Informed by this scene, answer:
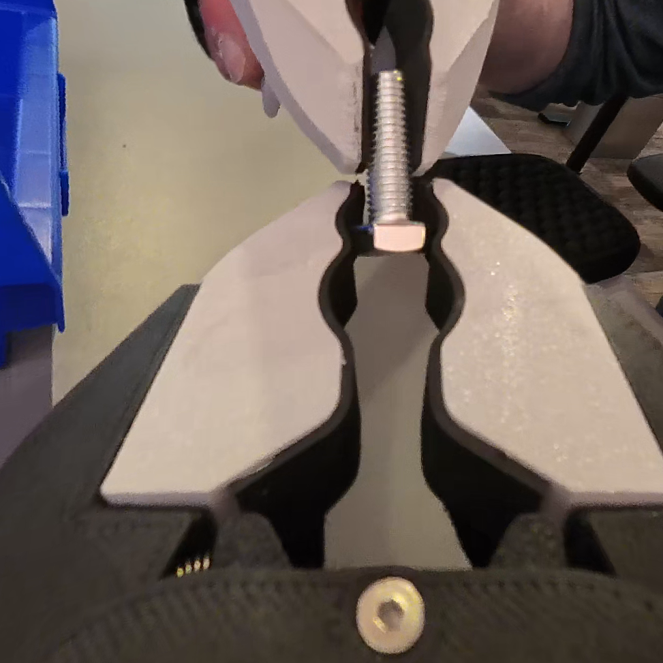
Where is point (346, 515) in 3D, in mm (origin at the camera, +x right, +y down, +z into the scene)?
(8, 63, 215)

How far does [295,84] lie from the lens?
10.5cm

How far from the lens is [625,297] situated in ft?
1.158

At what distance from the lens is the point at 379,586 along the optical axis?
5.6cm

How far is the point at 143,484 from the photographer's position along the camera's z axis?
70 millimetres

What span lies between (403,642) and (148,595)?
0.079 ft

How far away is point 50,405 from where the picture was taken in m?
0.213

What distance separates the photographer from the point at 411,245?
105 millimetres

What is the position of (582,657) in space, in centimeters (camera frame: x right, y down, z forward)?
(2.2, 2.7, 5.0)

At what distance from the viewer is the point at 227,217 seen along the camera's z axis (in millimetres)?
300

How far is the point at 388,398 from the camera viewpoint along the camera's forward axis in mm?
252

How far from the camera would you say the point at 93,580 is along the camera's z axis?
0.208 feet

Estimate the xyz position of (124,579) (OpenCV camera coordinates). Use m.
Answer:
(-0.020, 0.023, 0.063)
